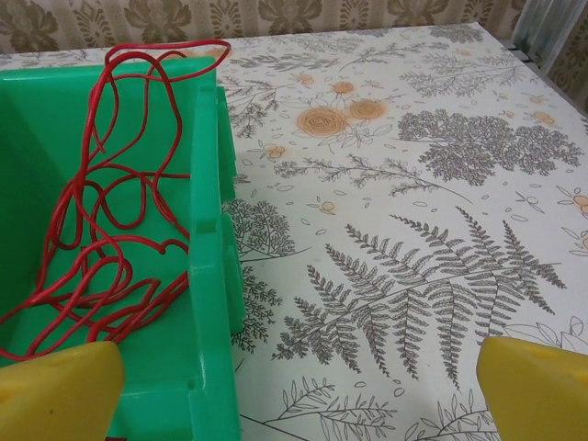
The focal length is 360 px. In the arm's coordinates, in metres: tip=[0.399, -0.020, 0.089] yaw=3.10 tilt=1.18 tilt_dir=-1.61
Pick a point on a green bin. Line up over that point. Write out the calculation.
Green bin: pixel (207, 276)
Going straight down, the gripper lands at: (304, 427)
Error right in the image ≈ -0.028 m
Error up in the image ≈ 0.025 m
Image right, in the arm's axes = (cos(yaw), sin(yaw)) = (cos(3.10), sin(3.10)) = (-0.999, 0.042)
Image up, in the arm's axes = (-sin(yaw), cos(yaw)) = (-0.042, -0.999)
Move = error right · image right + error up · image up = -0.028 · (-0.999, 0.042) + 0.025 · (-0.042, -0.999) = (0.027, -0.026) m
New position = tip + move = (0.399, -0.020) + (0.027, -0.026) = (0.426, -0.046) m
Length of the move = √(0.027² + (-0.026)²) = 0.037 m
Lined up already (within 0.02 m)? 0.037 ≥ 0.02, so no
